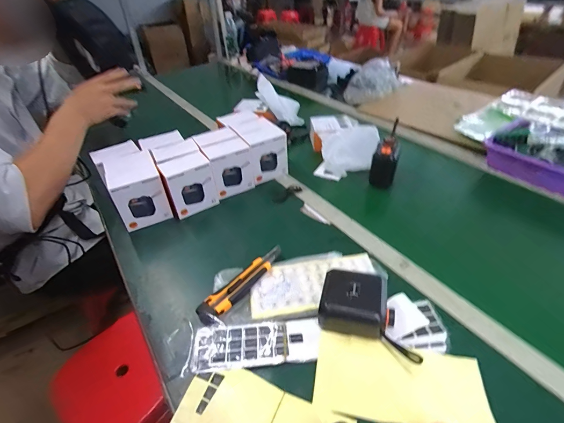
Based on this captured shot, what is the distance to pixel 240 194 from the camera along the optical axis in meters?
0.770

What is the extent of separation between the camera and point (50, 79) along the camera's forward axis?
93.3cm

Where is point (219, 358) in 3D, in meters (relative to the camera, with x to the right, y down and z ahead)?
(-0.087, 0.204, 0.430)

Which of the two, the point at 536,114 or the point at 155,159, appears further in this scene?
the point at 536,114

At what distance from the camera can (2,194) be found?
529mm

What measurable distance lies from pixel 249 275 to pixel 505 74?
6.658 ft

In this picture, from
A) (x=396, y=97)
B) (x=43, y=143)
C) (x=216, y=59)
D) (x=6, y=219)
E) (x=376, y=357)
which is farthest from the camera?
(x=216, y=59)

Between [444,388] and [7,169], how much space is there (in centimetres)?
76.8

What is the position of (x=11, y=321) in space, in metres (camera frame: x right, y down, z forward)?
(-1.077, 0.439, 1.234)

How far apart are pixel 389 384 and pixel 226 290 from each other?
0.891ft

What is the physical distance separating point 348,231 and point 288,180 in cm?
22.3

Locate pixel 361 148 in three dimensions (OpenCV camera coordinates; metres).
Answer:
(0.209, -0.164, 0.813)

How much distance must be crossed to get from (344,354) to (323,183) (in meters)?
0.540

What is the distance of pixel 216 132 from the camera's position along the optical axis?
2.551 ft

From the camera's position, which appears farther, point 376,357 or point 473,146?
point 473,146

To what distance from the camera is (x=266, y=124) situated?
0.802 metres

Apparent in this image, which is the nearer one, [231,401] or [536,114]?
[231,401]

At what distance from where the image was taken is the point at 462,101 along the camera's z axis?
1142mm

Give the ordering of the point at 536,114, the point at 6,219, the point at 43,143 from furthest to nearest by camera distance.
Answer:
the point at 536,114 > the point at 43,143 > the point at 6,219

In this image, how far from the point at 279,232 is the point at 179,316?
0.251 meters

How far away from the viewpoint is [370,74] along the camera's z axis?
120.5 cm

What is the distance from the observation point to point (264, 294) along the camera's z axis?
0.511 m

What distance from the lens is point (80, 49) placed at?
2.808 feet
